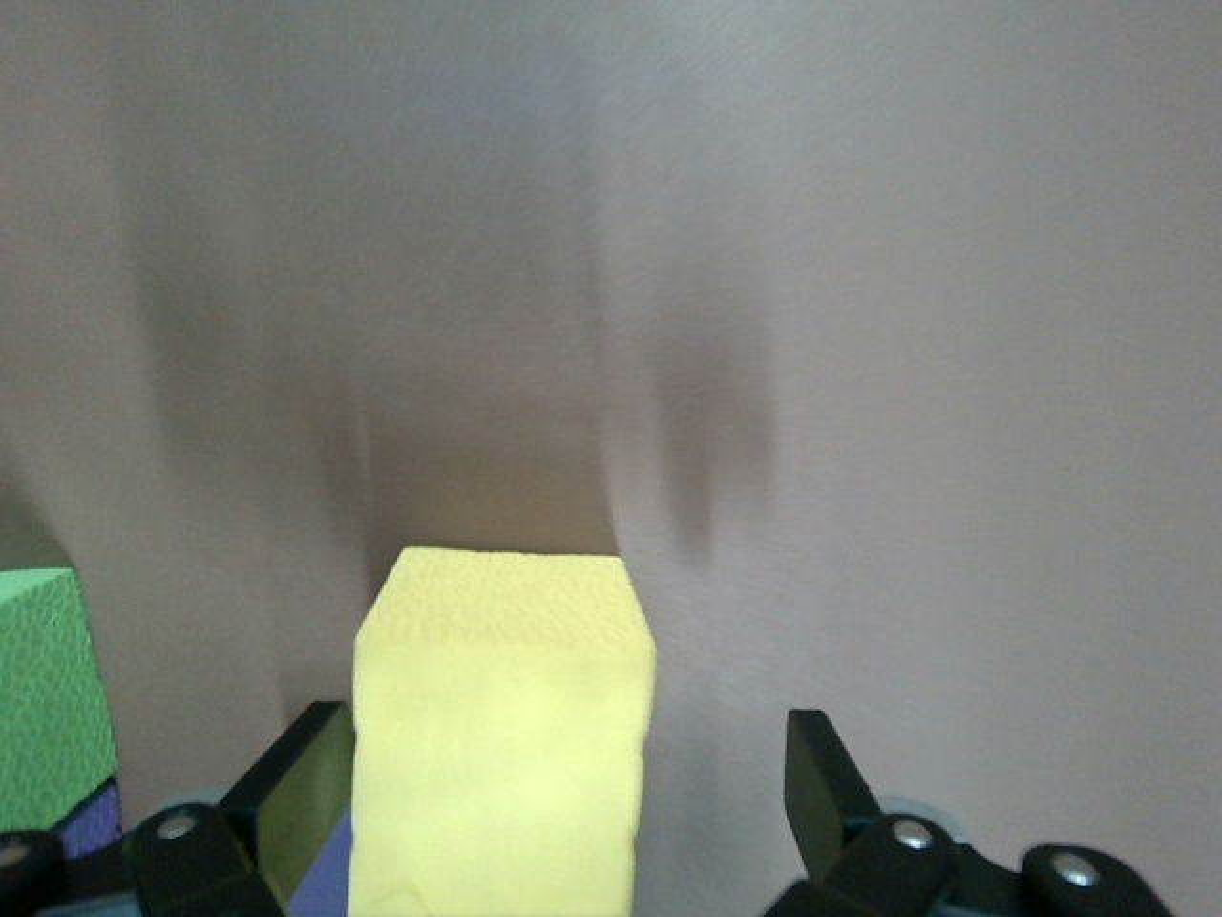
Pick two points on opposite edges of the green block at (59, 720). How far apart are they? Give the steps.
True size ≈ 6.5 cm
Edges: (59, 568), (59, 822)
Size in pixels = 822 - 568 = 254 px
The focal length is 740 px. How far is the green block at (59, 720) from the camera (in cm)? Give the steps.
Distance from the camera = focal length · true size / size in pixels = 740 · 6.5 / 254 = 18.9 cm
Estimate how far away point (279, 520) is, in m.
0.20
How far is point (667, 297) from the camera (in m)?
0.19
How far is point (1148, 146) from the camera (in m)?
0.19
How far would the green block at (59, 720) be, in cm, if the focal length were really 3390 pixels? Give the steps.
Distance from the camera = focal length · true size / size in pixels = 3390 · 6.5 / 254 = 86.8 cm
